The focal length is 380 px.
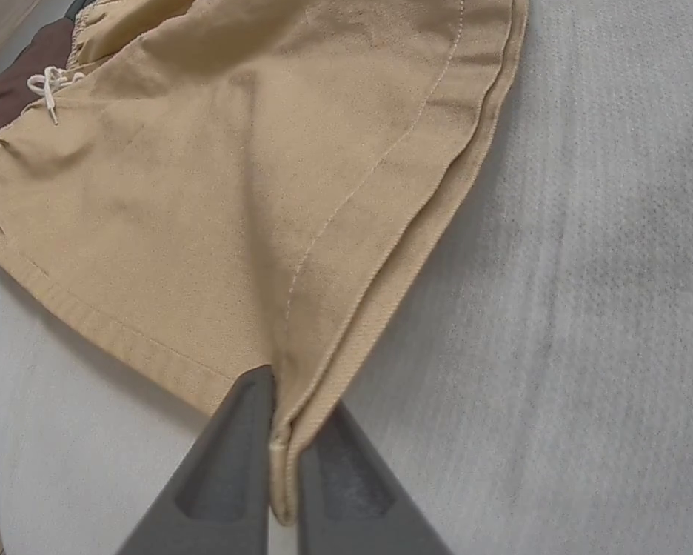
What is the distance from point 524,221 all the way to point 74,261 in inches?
8.13

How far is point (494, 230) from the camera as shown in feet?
0.354

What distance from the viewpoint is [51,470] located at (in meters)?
0.162

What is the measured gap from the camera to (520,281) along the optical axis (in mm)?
101

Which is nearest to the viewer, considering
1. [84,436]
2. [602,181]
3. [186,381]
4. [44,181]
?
[602,181]

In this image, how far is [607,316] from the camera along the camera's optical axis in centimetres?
8.9

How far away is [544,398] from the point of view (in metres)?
0.091

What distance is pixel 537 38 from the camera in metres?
0.115

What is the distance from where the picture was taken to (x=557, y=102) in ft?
0.353

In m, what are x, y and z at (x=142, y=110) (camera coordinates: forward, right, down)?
(0.199, -0.125, -0.098)

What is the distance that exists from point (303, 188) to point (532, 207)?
2.70 inches

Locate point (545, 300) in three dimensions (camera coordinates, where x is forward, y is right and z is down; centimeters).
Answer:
(9.7, 5.1, 0.8)

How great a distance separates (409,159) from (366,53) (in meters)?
0.061

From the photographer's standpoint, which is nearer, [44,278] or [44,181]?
[44,278]

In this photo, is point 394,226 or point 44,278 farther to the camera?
point 44,278

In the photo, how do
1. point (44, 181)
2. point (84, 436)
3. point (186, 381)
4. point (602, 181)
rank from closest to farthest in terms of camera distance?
point (602, 181) < point (186, 381) < point (84, 436) < point (44, 181)

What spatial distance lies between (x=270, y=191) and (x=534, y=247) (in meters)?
0.082

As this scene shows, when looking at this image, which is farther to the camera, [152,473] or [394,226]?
[152,473]

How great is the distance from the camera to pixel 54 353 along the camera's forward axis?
0.192 meters

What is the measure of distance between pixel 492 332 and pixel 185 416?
0.357 ft

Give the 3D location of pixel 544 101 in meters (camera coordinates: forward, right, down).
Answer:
(0.110, 0.066, -0.052)

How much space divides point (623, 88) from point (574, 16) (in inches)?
1.49

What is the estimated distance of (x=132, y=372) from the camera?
0.156 metres
